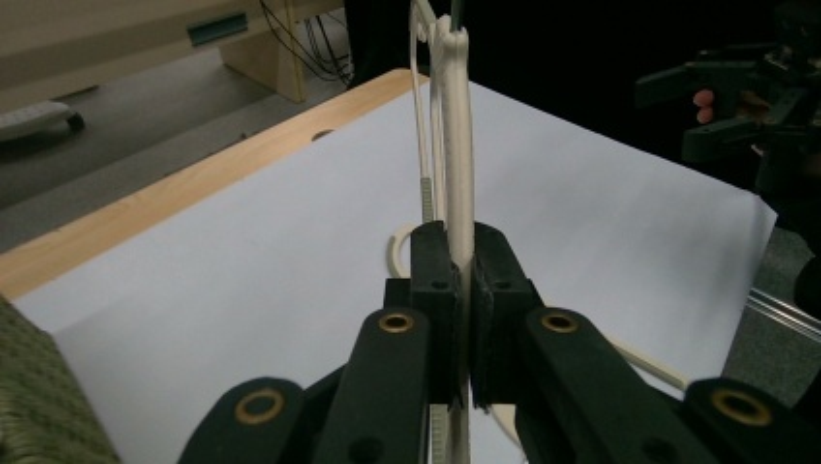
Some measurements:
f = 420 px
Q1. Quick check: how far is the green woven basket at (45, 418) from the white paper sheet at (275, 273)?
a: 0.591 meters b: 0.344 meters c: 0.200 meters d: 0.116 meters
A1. c: 0.200 meters

